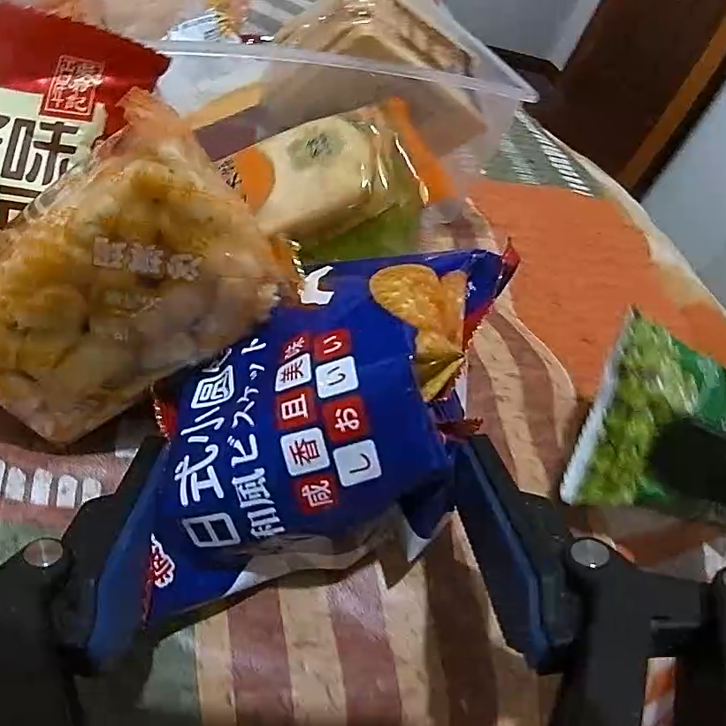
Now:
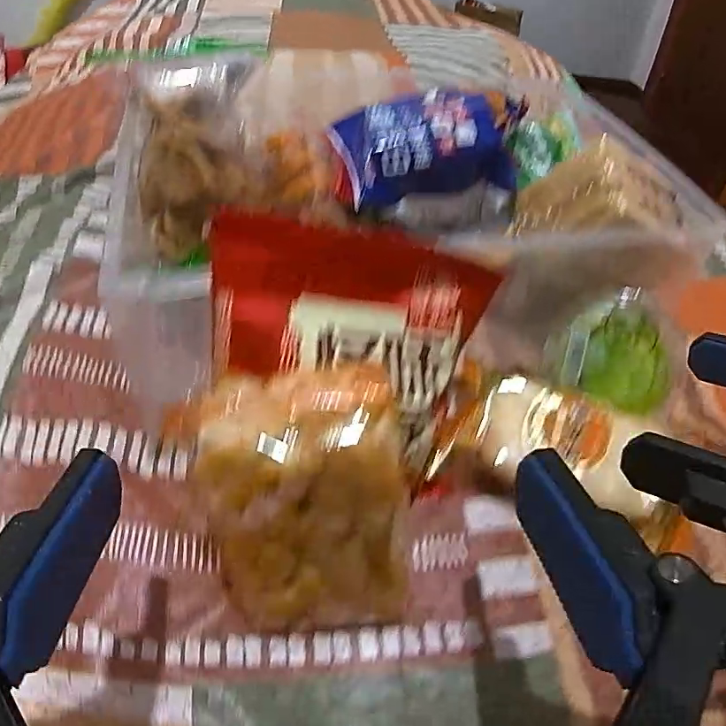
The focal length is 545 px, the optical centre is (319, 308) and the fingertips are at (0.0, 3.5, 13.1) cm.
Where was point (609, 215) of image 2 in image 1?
[350, 38]
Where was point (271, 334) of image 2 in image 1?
out of view
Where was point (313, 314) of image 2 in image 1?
out of view
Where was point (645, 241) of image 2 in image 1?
[394, 72]
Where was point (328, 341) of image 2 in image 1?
out of view
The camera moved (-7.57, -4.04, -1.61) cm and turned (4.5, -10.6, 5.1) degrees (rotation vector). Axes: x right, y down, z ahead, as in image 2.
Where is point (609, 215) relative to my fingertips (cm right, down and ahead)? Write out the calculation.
In image 1: (350, 38)
Lens distortion: too large to triangulate
Estimated depth: about 18.0 cm
Right of the camera: about 10.8 cm
Down from the camera: about -3.5 cm
Offset = (right, down, depth) - fingertips = (10.8, -3.5, 18.0) - (0.0, 3.5, 13.1) = (10.8, -7.0, 4.9) cm
Is that point where the fingertips would close? no
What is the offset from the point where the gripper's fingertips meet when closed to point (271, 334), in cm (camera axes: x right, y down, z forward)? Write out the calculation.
In image 1: out of view, so can't triangulate
Estimated depth: about 13.9 cm
Right of the camera = (x - centre x) * depth / focal length = (271 - 319) * 13.9 / 545 = -1.2 cm
Down from the camera = (y - centre y) * depth / focal length = (334 - 308) * 13.9 / 545 = 0.7 cm
Offset = (right, down, depth) - fingertips = (-1.2, 0.7, 13.9) - (0.0, 3.5, 13.1) = (-1.2, -2.8, 0.8) cm
Is that point where the fingertips would close? no
